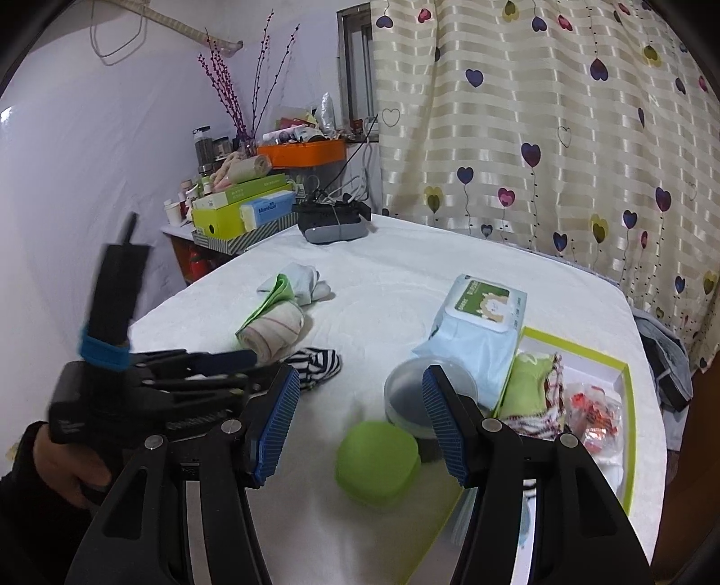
> Find a cream curtain. Give the pixel, then the depth in centimeters.
(562, 134), 41cm
> Where in the image can you see the orange tray?
(306, 152)
